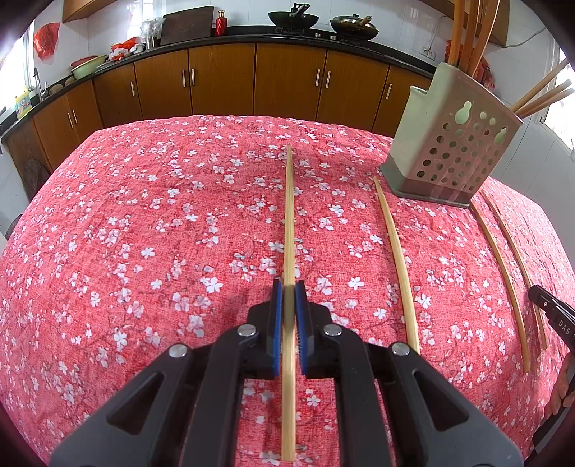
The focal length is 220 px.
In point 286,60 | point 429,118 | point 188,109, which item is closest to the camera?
point 429,118

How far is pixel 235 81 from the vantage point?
0.98 meters

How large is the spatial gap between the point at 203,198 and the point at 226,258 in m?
0.06

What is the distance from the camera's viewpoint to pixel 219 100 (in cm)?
105.9

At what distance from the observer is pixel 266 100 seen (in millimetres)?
1083

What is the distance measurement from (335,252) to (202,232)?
0.09m

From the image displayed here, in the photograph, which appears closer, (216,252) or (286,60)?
(216,252)

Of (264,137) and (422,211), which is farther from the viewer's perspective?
(264,137)

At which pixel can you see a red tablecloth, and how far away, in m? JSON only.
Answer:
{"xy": [143, 215], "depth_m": 0.153}

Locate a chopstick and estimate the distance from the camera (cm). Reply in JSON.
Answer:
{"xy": [288, 215], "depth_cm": 16.2}

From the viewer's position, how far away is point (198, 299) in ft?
0.39

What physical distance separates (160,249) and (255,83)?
1.21 m

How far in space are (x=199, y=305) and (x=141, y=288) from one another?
43 millimetres

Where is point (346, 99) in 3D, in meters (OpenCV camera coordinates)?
(0.350, -0.784, 1.078)

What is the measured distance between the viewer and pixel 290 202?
17.1 centimetres

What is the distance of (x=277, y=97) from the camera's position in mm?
1075

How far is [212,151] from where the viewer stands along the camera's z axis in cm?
21.5

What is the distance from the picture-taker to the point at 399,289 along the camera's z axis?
134 millimetres

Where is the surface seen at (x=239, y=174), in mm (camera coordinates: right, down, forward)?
(-43, -54, 193)
